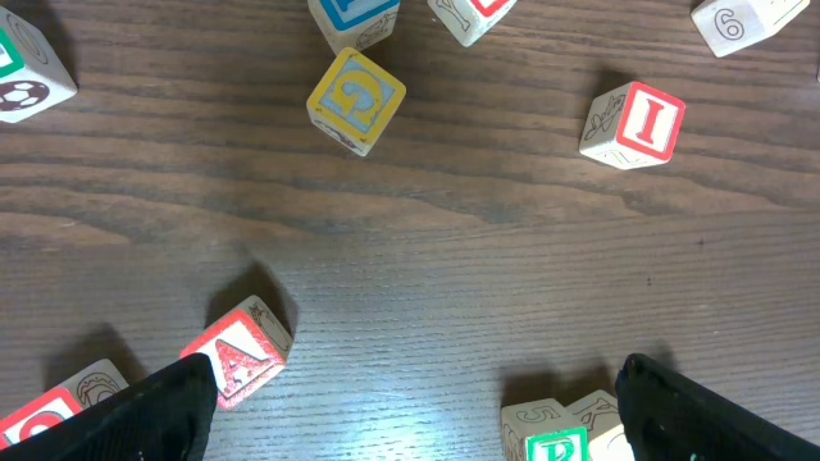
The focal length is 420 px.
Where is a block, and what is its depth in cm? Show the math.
Pixel: (356, 96)
Endpoints: (322, 78), (387, 123)
Span in the image = √((387 - 322)² + (123 - 78)²) = 79 px
Real span ≈ 3.1 cm
Distance = focal length × real span / span in the image = 420 × 3.1 / 79 = 16.5 cm
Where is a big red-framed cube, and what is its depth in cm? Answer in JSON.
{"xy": [55, 405], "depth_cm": 15.1}
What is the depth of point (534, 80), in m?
0.21
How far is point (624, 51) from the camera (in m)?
0.22
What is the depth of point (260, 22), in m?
0.19
